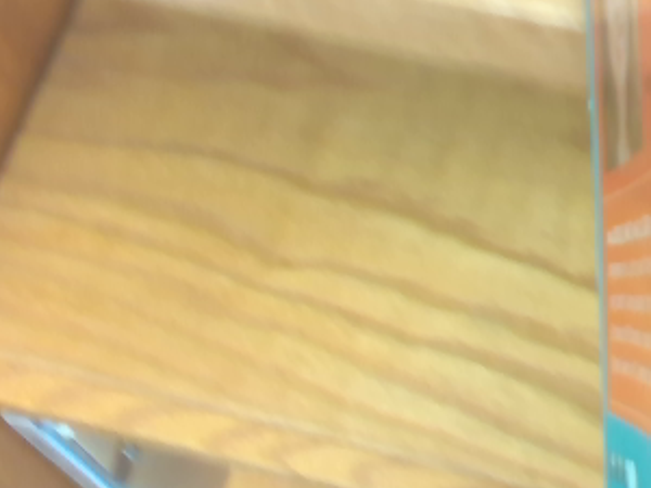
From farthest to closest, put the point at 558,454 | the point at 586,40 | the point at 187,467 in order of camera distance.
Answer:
1. the point at 187,467
2. the point at 558,454
3. the point at 586,40

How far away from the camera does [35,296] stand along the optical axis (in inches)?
22.48

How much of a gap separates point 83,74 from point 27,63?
0.081 feet

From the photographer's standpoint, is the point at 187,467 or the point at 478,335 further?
the point at 187,467

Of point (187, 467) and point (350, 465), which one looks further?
point (187, 467)

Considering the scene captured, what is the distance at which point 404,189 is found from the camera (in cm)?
57.4

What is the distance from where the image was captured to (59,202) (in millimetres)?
589

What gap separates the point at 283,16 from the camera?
22.6cm

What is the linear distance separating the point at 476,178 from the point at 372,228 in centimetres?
5.1

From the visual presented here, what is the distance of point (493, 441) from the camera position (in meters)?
0.520

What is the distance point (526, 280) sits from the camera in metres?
0.549

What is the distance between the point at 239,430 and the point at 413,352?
77 mm

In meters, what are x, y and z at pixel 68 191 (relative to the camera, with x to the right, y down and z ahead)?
(-0.112, -0.023, 0.591)

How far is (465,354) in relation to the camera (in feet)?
1.765

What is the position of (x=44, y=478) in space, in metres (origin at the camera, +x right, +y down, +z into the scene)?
(-0.151, 0.127, 0.733)

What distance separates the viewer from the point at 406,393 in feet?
1.750

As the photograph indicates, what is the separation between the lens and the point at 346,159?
1.914 ft

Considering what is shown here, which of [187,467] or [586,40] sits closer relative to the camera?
[586,40]

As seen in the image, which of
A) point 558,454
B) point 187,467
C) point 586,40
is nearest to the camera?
point 586,40

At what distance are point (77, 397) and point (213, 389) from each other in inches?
2.18

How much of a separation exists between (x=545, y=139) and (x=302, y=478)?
18.2cm

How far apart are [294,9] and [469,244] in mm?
345

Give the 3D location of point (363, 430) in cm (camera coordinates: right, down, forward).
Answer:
(1.5, 7.5, 52.8)
